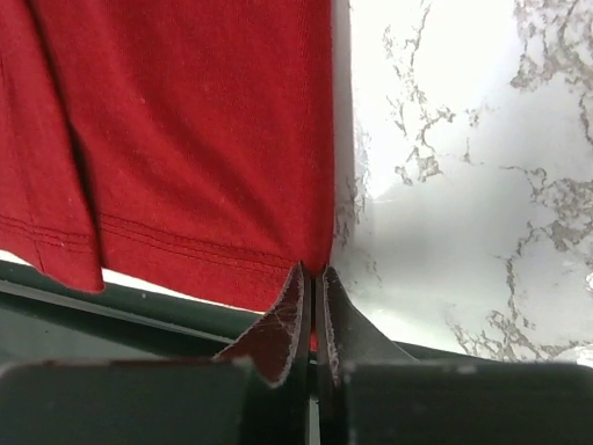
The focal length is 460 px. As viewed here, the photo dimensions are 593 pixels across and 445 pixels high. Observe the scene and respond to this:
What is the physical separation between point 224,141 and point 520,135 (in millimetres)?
87

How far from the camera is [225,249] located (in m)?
0.161

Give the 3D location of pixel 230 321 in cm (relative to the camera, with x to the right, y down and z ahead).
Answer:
(-2.7, 4.0, 18.7)

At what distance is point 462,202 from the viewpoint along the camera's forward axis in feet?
0.394

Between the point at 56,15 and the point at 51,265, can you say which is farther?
the point at 51,265

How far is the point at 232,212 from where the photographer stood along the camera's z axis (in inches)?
5.98

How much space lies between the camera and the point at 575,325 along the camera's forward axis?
4.66 inches

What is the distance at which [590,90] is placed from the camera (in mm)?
96

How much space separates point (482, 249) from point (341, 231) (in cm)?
4.2

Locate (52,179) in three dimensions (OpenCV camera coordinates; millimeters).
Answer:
(-99, -18, 190)

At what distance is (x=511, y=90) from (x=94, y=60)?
135 mm

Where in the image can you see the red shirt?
(174, 96)

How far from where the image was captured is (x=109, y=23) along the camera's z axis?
0.478 feet

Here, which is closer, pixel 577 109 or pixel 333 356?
pixel 333 356

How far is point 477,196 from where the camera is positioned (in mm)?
117

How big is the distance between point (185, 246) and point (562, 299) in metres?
0.125

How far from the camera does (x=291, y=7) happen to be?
0.116 metres

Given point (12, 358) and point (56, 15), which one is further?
point (12, 358)
